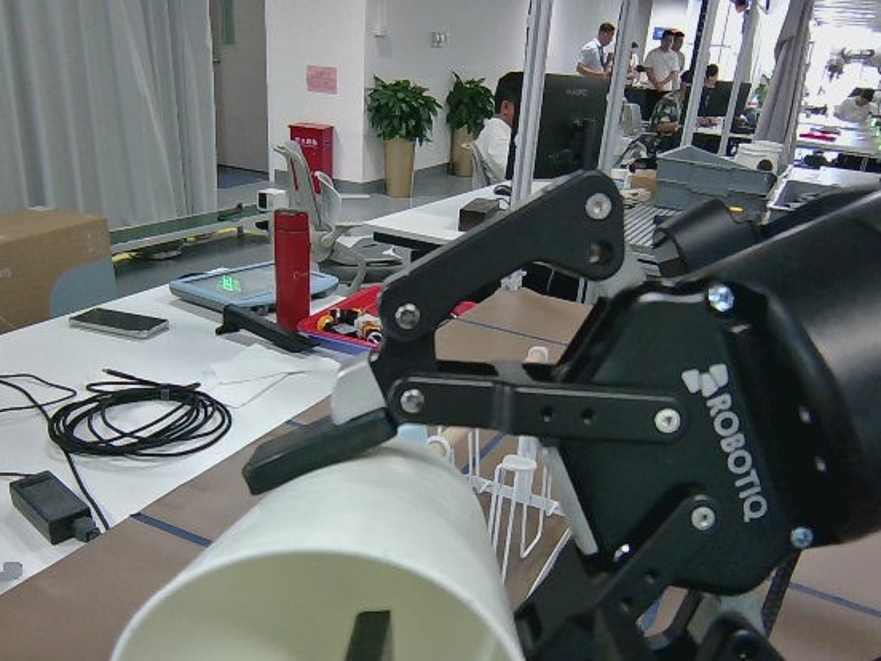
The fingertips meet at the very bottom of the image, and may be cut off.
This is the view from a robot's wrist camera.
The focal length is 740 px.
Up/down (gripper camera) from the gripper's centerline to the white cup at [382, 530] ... up
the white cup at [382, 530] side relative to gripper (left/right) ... left
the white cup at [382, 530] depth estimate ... 13.9 centimetres
